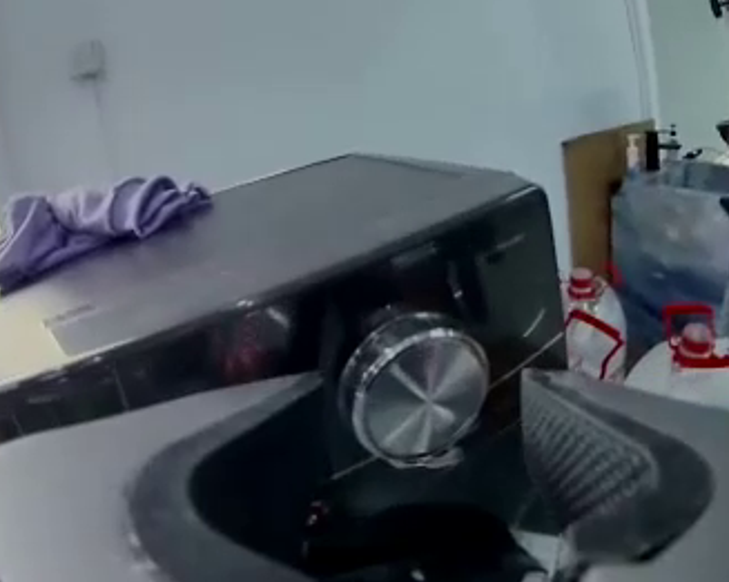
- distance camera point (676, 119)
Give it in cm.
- 120.7 cm.
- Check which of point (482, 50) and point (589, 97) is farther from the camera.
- Point (589, 97).
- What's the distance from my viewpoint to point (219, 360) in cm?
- 14.2 cm.
